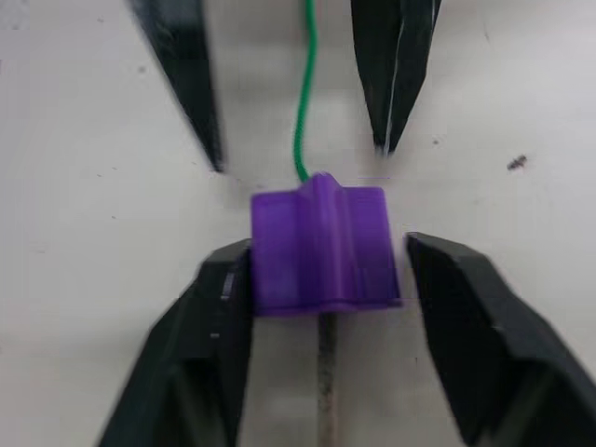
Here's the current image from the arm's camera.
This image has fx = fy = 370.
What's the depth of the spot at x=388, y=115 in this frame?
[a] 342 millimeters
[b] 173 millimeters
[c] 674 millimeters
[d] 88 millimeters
d
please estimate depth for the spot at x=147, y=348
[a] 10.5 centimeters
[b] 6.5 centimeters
b
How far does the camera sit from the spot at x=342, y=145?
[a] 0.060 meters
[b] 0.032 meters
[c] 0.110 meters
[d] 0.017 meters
c
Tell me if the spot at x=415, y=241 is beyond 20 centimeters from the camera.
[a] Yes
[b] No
b
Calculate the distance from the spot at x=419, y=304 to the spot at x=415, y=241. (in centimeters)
1.7 centimeters.
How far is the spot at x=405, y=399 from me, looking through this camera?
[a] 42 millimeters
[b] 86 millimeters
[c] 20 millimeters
b
